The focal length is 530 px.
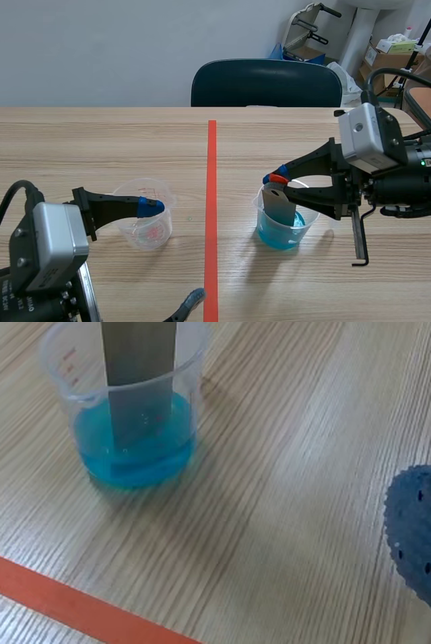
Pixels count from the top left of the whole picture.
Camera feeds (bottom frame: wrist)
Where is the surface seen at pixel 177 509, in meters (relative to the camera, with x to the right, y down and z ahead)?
(-0.023, 0.016, 0.312)

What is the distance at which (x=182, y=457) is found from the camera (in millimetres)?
321

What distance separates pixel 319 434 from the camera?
355 mm

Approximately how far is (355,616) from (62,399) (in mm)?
184

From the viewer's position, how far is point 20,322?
1.546 ft

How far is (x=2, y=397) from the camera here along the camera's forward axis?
39.2cm

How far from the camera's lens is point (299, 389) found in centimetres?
38.9

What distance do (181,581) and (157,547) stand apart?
2.7 centimetres

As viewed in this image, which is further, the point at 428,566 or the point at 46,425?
the point at 46,425

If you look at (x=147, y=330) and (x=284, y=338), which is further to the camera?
(x=284, y=338)

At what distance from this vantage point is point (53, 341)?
293mm

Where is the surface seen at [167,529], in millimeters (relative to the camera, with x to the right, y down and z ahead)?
(-28, 27, 302)

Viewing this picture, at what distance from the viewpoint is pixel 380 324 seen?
17.59 inches

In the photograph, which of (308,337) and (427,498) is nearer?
(427,498)

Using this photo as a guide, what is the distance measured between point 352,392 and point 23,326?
296mm

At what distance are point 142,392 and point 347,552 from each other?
0.137 metres

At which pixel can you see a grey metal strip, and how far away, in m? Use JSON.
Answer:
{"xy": [141, 335], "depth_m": 0.251}

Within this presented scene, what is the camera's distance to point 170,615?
0.265 metres
